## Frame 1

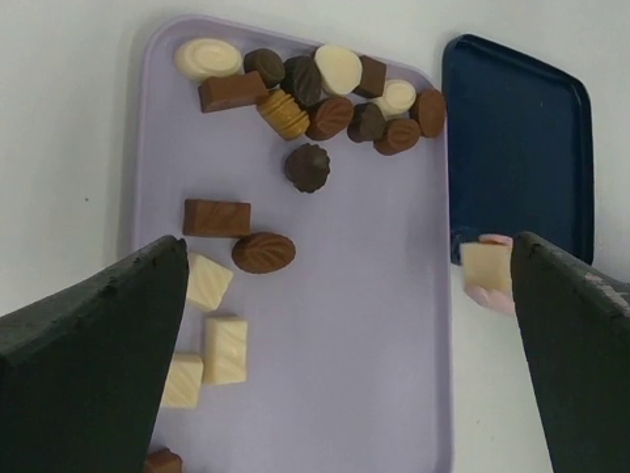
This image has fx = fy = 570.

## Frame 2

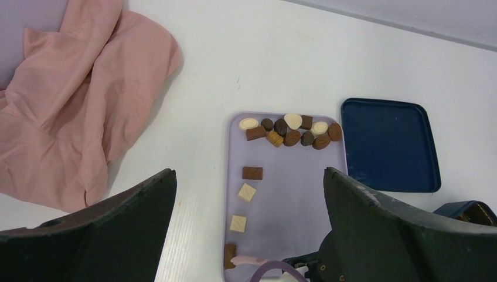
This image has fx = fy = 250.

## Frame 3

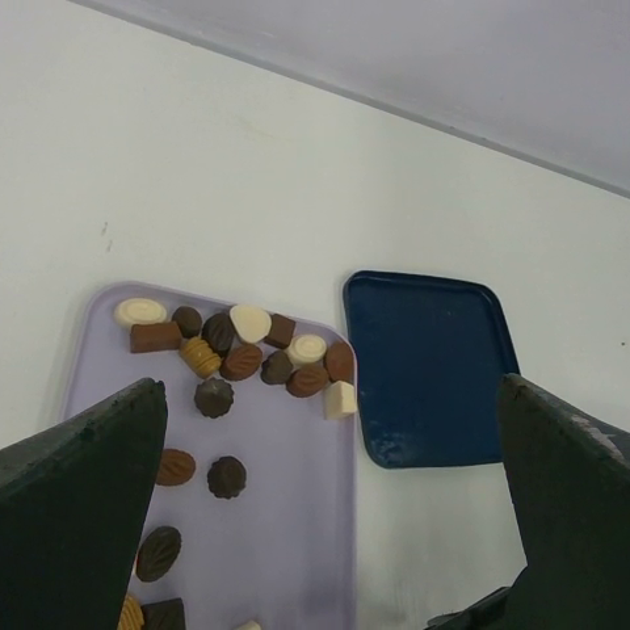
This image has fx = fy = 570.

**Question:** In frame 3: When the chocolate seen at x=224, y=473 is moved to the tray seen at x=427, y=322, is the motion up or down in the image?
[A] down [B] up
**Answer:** [B]

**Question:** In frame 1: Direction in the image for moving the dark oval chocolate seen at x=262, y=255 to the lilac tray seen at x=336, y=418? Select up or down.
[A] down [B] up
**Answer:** [A]

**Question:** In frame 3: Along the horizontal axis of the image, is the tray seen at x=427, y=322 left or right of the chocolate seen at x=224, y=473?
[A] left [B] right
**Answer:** [B]

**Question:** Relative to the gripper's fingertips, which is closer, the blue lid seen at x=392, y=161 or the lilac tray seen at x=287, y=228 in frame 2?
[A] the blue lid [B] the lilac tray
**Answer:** [B]

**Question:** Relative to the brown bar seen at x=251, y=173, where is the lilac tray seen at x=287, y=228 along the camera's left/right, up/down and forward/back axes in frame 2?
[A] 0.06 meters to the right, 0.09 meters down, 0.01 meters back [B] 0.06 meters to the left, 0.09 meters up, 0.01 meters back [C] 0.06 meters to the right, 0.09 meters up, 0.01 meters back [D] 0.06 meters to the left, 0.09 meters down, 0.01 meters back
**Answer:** [A]

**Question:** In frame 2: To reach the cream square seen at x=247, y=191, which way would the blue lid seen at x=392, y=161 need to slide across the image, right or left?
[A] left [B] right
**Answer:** [A]

